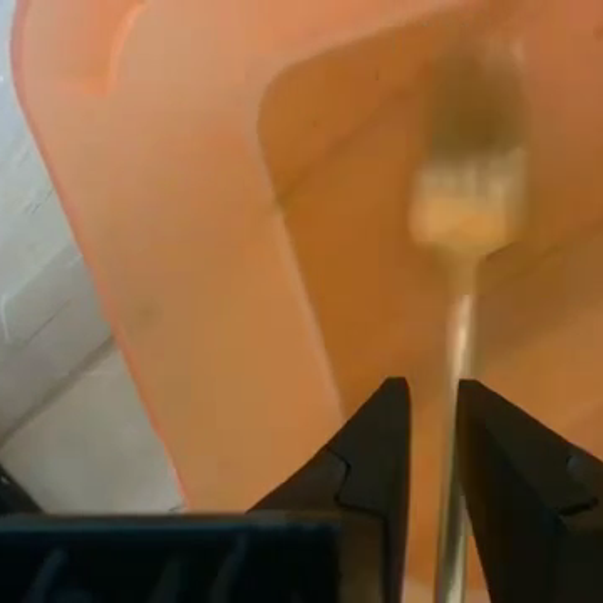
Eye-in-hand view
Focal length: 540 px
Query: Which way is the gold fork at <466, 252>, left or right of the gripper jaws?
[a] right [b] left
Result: a
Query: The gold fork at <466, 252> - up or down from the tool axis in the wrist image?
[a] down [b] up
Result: b
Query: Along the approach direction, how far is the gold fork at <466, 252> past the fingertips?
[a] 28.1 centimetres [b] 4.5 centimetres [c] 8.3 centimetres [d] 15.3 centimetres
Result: b
